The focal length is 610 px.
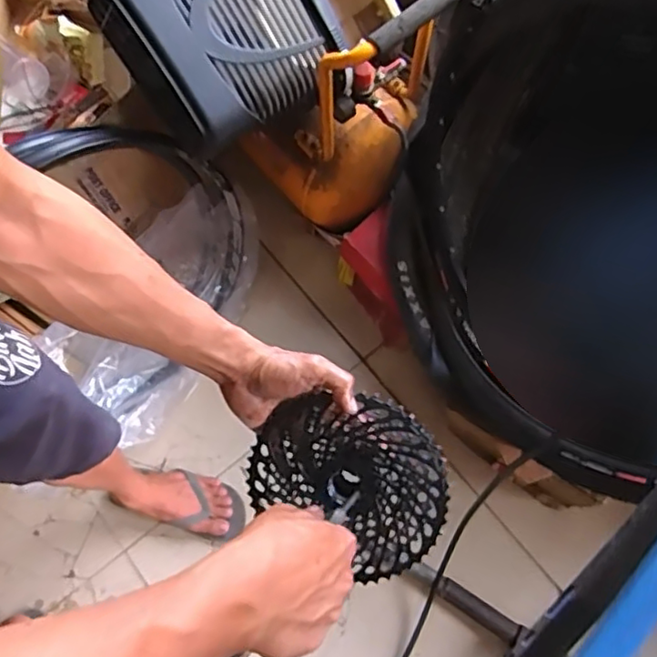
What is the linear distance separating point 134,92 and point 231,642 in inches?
31.50

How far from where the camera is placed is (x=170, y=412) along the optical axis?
125.1 cm

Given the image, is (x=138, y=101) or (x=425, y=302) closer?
(x=138, y=101)

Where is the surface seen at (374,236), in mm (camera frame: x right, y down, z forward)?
(89, -179, 1179)

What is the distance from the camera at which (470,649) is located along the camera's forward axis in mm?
1108

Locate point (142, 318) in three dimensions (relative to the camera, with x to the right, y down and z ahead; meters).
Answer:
(-0.147, -0.008, 0.481)

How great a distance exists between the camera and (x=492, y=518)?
1173 millimetres

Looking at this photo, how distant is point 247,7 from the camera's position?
817 mm

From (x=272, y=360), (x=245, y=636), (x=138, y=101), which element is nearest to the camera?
(x=245, y=636)

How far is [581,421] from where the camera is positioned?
3.445ft

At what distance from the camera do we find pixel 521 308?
1098 mm

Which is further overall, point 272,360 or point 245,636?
point 272,360

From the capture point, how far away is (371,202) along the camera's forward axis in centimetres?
119.8

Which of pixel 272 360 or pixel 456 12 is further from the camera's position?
pixel 456 12

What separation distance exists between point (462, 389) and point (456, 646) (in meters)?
0.513

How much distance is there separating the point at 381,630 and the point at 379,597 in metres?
0.057

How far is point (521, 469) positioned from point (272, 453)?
0.521m

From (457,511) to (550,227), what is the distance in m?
0.554

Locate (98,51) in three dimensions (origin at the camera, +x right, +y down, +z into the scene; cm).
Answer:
(-33.7, -40.6, 89.4)

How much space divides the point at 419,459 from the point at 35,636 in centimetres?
34.5

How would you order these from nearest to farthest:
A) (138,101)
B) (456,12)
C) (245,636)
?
(245,636), (456,12), (138,101)

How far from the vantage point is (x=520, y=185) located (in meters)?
1.029

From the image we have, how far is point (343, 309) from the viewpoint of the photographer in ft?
4.368
